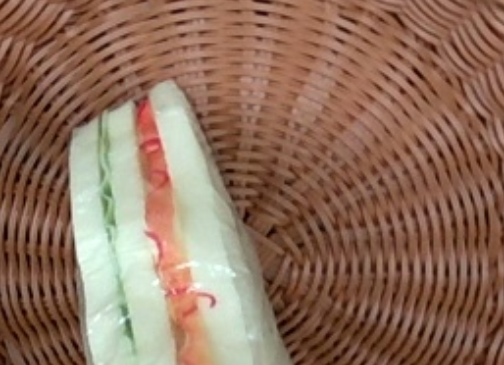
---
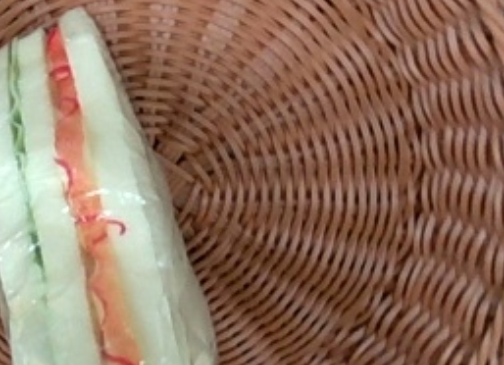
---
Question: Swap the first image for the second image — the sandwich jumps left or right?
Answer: Left.

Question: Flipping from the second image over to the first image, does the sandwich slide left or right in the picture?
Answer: Right.

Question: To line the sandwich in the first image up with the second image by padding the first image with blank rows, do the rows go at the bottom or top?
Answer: Bottom.

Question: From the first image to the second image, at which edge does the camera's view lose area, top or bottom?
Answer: Top.

